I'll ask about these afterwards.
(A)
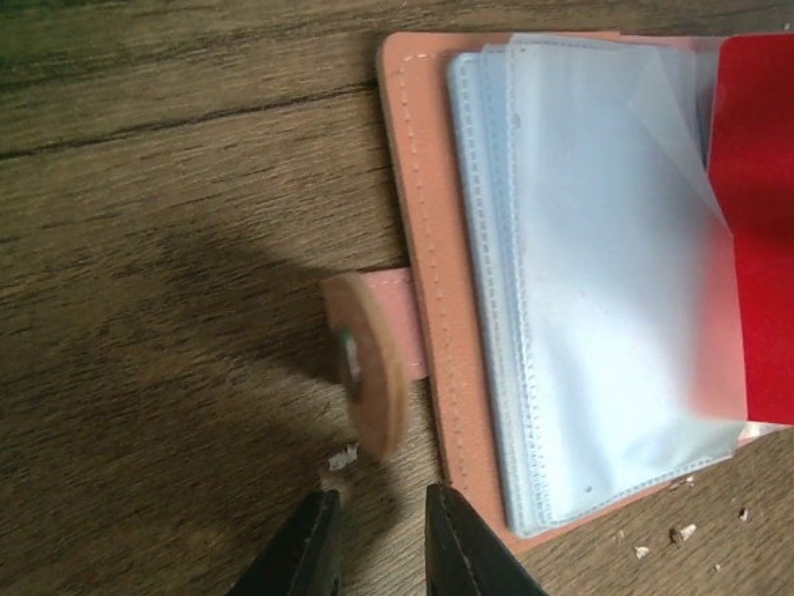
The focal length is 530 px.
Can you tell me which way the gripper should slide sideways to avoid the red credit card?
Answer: left
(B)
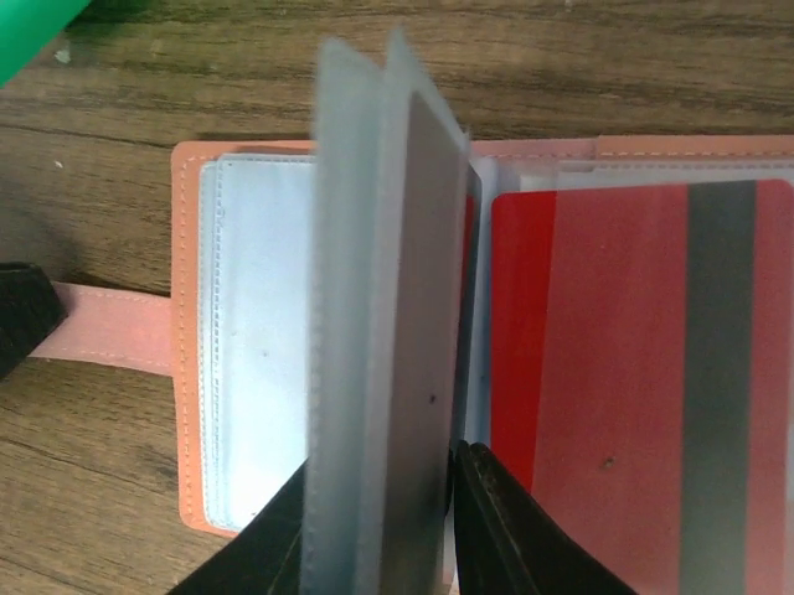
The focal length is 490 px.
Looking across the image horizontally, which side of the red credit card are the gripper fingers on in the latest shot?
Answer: left
